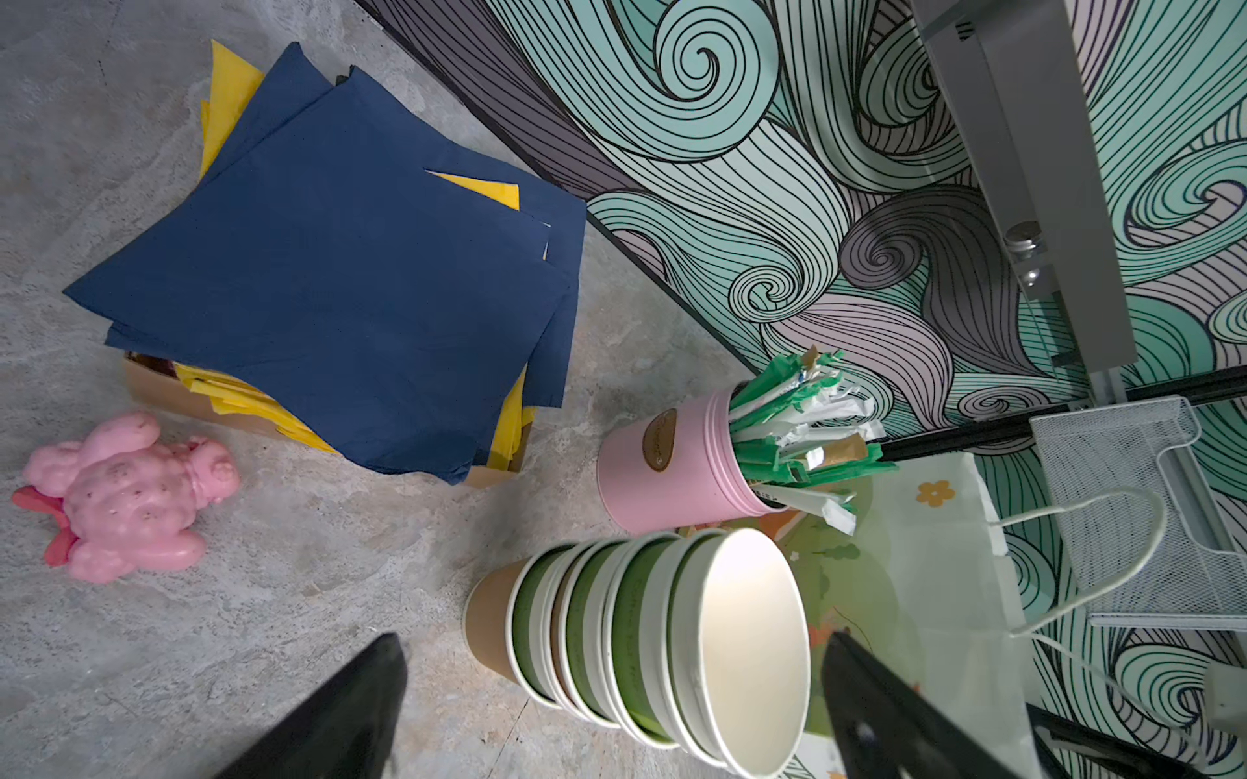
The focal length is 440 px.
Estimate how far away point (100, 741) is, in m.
0.196
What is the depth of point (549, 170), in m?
0.537
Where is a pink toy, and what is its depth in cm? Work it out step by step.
Location: (132, 485)
Edges: (101, 424), (158, 569)
Size in the image = sqrt((158 - 101)^2 + (569 - 424)^2) = 156 px
Physical size ≈ 6.8 cm
Depth = focal length * physical size / size in the image = 440 * 6.8 / 156 = 19.2 cm
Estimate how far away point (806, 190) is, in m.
0.517
